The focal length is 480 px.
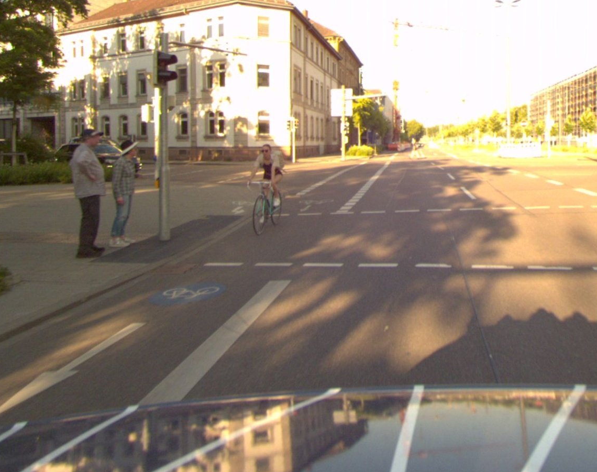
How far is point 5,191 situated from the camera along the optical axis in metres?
18.3

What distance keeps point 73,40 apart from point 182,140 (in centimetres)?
1732

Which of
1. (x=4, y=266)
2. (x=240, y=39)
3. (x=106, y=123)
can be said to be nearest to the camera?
(x=4, y=266)

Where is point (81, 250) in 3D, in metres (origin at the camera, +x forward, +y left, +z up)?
(7.64, 2.81, -0.11)

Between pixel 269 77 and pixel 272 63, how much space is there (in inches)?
295

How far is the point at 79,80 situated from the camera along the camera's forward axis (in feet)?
162

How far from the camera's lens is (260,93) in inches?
1461

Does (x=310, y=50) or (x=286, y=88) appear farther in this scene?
(x=310, y=50)

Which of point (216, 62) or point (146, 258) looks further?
point (216, 62)

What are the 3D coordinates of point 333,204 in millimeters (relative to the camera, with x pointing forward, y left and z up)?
(13322, -1043, 866)

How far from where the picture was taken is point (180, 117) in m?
41.8

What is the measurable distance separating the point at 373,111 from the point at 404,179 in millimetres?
39439

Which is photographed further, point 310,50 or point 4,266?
point 310,50

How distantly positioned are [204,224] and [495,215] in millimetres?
6166

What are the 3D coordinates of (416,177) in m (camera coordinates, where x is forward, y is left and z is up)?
(19.38, -4.95, 2.34)

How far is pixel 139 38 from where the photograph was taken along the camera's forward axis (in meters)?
44.5

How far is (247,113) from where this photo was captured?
37093mm

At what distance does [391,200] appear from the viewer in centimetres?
1299

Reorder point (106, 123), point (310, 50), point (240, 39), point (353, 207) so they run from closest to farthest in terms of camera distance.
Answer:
point (353, 207) → point (240, 39) → point (310, 50) → point (106, 123)

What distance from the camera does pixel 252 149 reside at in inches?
1487

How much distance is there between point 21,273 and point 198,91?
34.3 m

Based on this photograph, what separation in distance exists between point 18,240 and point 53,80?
41.0 feet

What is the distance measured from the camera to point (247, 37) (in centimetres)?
3592
